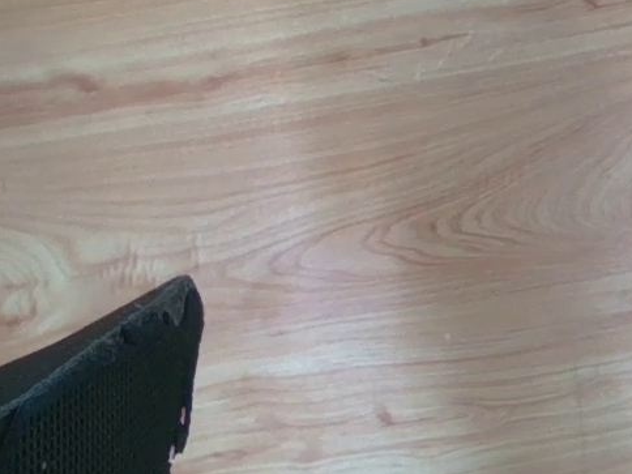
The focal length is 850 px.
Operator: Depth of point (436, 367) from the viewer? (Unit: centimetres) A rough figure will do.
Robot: ~38cm
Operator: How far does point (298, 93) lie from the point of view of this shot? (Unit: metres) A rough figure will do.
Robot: ~0.38m
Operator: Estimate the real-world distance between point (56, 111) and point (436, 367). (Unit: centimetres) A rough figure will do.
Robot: ~20cm
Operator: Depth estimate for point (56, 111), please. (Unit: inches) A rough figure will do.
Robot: ~15in
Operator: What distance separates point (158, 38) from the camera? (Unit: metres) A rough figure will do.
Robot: ~0.38m
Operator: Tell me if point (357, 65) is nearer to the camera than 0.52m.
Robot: yes
